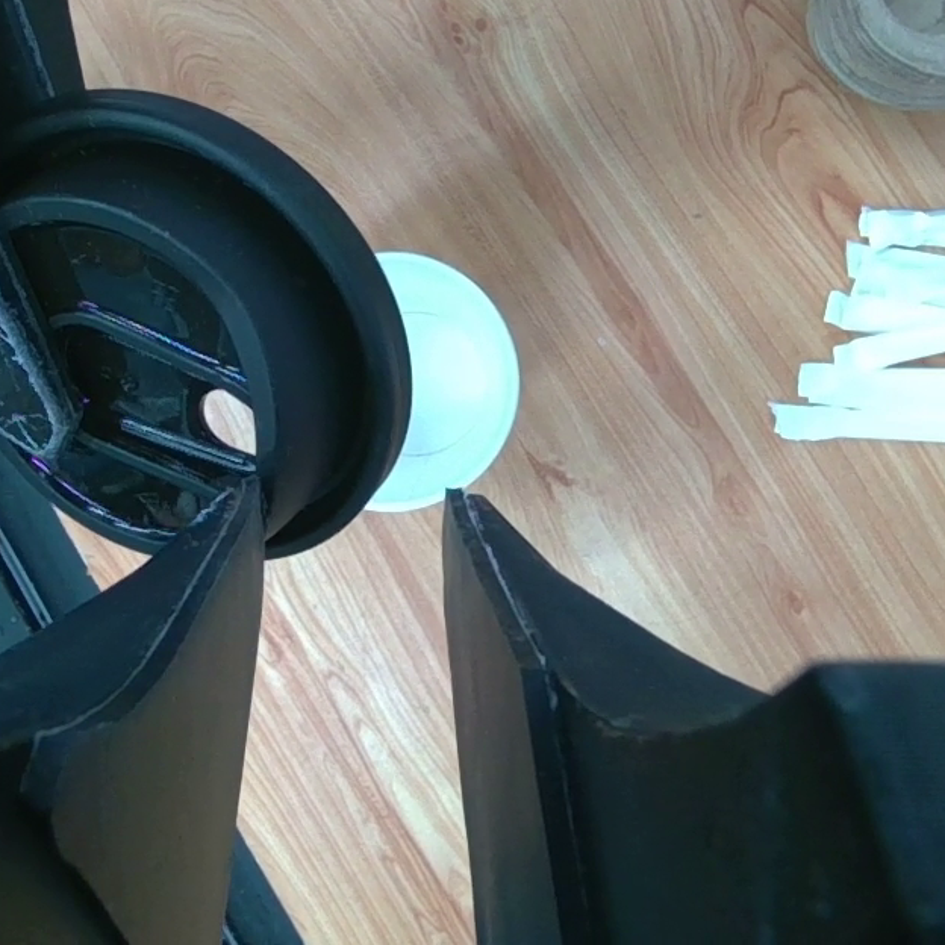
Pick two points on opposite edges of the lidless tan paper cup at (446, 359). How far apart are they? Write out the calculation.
True size ~ 8.0 cm
Edges: (440, 500), (450, 267)
Apparent size = sqrt((450 - 440)**2 + (500 - 267)**2) = 233 px
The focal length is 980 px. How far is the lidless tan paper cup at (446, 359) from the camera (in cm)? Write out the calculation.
Depth = focal length * true size / apparent size = 980 * 8.0 / 233 = 33.6 cm
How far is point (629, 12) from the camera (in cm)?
41.1
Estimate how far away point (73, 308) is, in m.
0.16
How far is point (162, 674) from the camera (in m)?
0.08
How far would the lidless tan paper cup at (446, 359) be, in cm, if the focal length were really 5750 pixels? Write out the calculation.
Depth = focal length * true size / apparent size = 5750 * 8.0 / 233 = 197.4 cm
